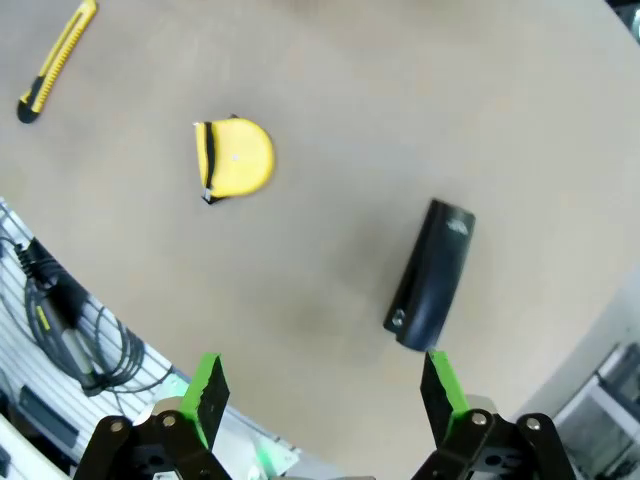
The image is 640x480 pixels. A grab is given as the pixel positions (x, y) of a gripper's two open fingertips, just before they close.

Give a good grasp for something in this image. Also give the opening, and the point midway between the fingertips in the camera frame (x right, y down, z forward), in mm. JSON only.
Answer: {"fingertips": [[233, 209], [245, 108]], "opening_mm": 82, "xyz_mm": [-65, -72, 280]}

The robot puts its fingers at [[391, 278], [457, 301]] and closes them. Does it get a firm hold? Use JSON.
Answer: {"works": true}

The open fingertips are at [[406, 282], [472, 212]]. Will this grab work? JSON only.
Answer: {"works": false, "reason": "finger_hits_object"}

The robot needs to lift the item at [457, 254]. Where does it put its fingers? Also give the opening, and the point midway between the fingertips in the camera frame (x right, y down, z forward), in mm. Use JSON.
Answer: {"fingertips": [[392, 271], [466, 281]], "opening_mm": 65, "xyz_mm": [90, 22, 285]}

